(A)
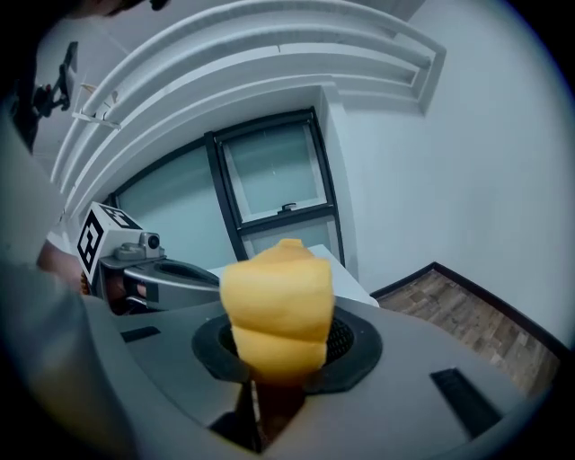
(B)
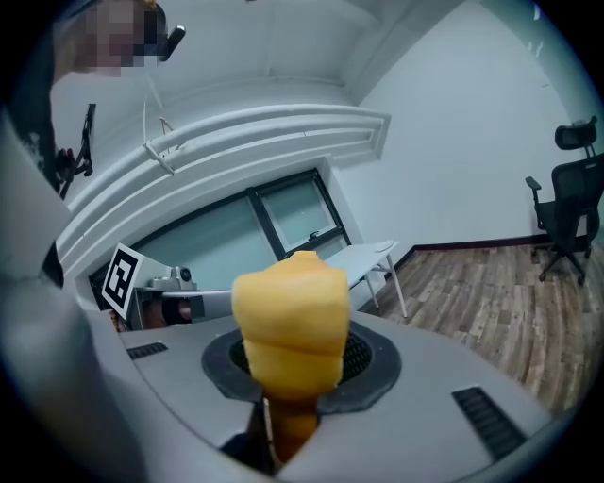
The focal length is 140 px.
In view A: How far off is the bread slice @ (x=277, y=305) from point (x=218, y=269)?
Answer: 888 mm
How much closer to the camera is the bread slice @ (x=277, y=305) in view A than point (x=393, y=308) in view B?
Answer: 1202 mm
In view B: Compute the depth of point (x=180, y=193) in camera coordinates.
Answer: 1021 mm
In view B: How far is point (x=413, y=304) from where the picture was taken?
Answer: 1137 mm
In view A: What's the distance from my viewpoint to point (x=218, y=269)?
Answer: 786 mm
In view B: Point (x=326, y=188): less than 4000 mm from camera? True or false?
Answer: True
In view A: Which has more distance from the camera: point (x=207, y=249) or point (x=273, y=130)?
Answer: Point (x=207, y=249)
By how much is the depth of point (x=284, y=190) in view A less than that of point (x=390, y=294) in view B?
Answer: 325 mm
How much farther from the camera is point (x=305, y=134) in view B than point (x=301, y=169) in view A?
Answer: 246 mm
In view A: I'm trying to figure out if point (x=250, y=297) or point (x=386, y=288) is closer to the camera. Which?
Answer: Point (x=250, y=297)
